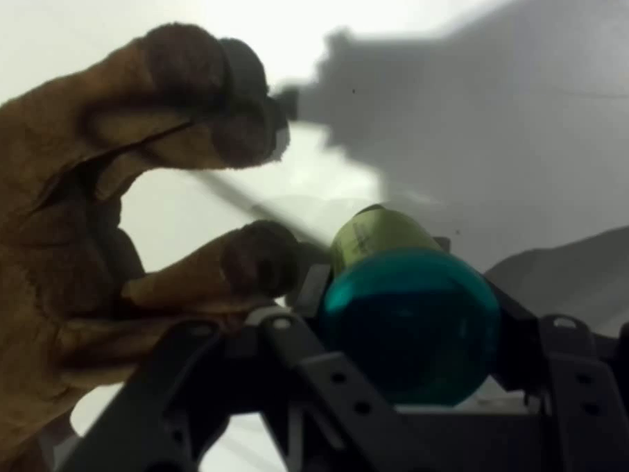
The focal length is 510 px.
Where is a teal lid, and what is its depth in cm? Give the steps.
Pixel: (409, 316)
Edge pixels: (354, 265), (483, 381)
Apparent size = √((483 - 354)² + (381 - 265)²) = 173 px
Physical size ≈ 4.7 cm
Depth = focal length · physical size / apparent size = 510 · 4.7 / 173 = 13.9 cm
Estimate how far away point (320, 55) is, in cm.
18.4
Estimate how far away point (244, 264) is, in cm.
18.7
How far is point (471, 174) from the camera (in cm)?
19.1
